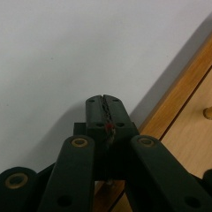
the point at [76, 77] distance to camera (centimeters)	12.2
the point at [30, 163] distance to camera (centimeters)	10.4
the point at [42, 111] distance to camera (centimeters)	11.3
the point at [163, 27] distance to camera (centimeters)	13.9
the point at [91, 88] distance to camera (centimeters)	12.0
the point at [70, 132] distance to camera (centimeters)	11.1
